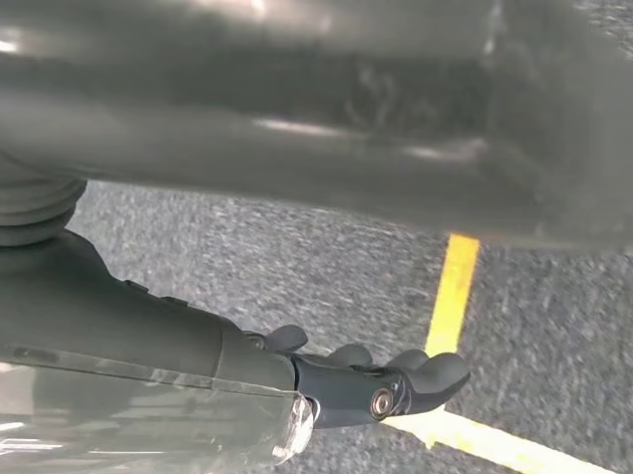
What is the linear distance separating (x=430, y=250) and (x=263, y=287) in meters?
0.29

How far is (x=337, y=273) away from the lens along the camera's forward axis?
668mm

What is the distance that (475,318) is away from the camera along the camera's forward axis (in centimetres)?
56.1

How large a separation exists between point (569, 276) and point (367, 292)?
27.5cm

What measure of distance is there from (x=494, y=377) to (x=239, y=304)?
42.8cm

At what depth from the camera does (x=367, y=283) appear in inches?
25.25

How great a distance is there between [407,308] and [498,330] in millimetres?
128

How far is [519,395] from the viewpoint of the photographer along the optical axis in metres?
0.53

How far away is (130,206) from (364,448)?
653 mm

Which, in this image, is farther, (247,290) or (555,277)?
(247,290)

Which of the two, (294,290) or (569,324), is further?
(294,290)

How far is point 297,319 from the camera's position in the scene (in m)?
0.69

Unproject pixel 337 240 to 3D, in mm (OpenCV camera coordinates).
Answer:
(34, 6, 673)

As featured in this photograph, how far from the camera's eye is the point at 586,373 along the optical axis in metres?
0.49

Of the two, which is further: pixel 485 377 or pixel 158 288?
pixel 158 288

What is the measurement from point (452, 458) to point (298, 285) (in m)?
0.34

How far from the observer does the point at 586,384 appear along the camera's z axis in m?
0.49

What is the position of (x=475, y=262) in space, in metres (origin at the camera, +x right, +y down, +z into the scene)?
(0.218, 0.035, 0.567)

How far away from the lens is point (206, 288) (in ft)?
2.60

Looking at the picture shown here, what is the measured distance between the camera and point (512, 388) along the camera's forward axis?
0.53 metres

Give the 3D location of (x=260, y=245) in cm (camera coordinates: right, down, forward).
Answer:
(-9.3, 1.5, 74.3)
